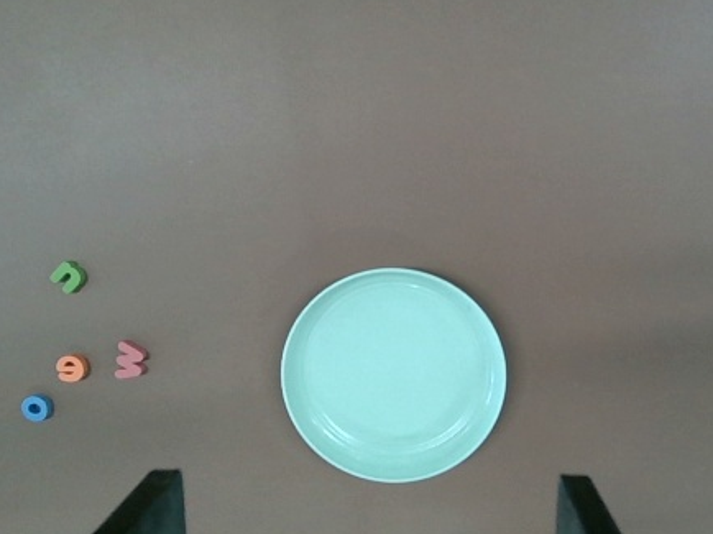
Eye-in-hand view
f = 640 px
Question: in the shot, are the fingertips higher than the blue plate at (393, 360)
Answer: No.

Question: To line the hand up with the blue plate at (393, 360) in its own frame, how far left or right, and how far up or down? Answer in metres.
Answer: Aligning the claw with the blue plate at (393, 360) in gripper coordinates takes 0.008 m to the left and 0.081 m down.

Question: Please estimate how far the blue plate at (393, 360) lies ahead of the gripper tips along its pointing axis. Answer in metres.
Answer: The axial distance from the jaws to the blue plate is 0.404 m.

